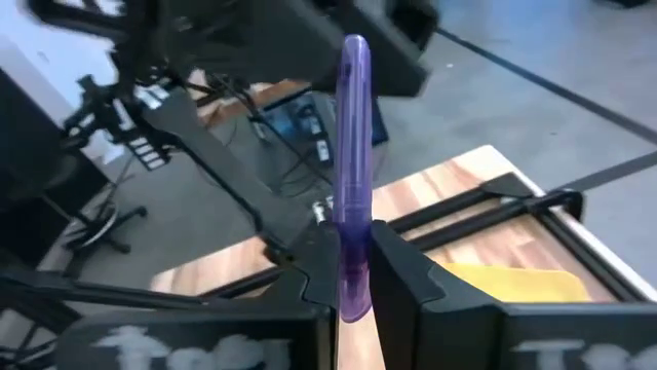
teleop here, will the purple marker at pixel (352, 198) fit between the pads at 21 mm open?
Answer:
yep
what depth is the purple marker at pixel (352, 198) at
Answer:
I'd estimate 101 mm.
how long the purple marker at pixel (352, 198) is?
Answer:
88 mm end to end.
